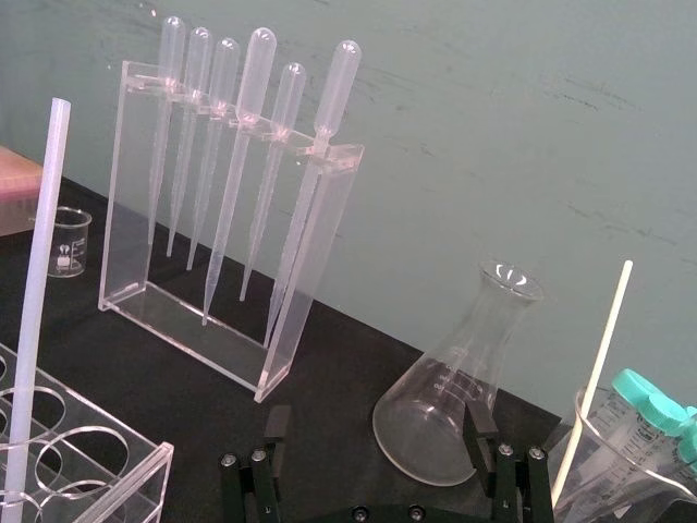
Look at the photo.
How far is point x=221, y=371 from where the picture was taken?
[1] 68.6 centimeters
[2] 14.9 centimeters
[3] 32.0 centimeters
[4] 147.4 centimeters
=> [3]
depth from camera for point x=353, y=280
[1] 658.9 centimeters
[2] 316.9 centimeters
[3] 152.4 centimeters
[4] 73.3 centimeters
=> [4]
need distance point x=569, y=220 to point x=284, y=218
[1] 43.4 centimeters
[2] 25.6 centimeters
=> [1]
